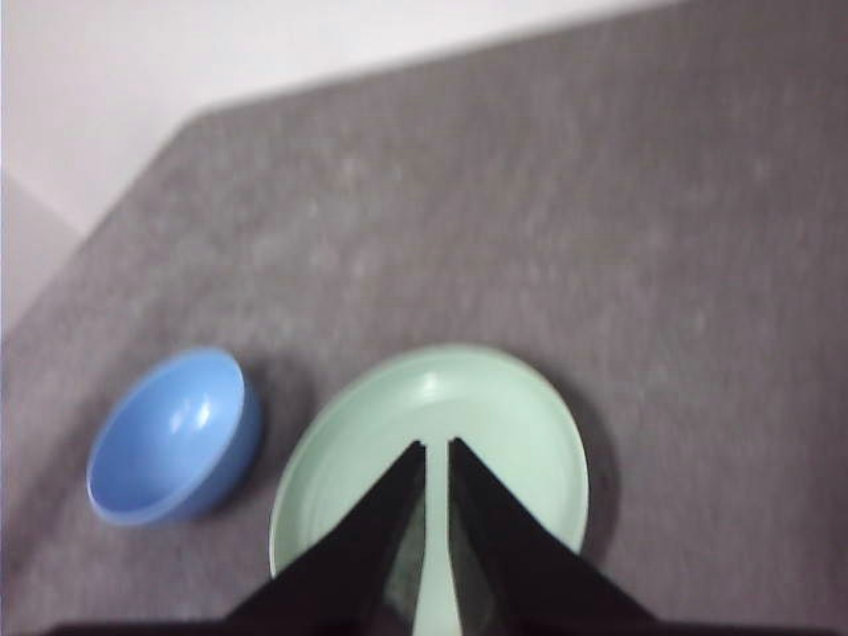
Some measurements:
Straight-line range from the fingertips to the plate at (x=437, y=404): twenty-eight centimetres.
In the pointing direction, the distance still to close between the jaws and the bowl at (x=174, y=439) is thirty-one centimetres.
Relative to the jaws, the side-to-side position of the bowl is twenty-one centimetres to the left.
